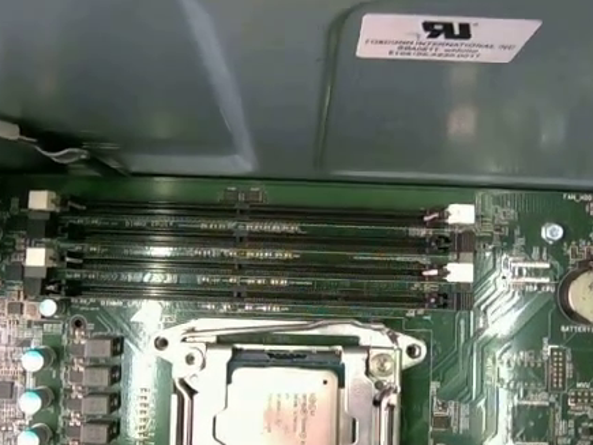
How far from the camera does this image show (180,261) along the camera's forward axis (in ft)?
0.663

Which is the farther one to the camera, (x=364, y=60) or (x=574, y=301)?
(x=574, y=301)

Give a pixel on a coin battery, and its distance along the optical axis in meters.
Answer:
(590, 293), 0.195 meters

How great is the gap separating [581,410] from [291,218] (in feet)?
0.430

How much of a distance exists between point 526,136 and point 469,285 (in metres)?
0.060

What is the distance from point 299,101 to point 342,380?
0.105 meters

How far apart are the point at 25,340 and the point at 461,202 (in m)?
0.172

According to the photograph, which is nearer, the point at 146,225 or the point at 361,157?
the point at 361,157

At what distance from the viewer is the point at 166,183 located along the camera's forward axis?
0.207 metres

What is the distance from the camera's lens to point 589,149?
162 millimetres

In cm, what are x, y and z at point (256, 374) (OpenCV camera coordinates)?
(-1.4, 5.5, 19.0)

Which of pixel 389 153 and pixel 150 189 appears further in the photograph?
pixel 150 189

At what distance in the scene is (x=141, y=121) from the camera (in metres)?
0.164

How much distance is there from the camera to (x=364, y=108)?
0.135 m

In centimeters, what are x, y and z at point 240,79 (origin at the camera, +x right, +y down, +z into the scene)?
(-1.2, -3.1, 12.2)

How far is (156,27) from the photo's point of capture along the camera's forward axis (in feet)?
0.337

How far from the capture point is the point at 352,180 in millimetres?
206

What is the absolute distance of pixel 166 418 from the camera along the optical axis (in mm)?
195
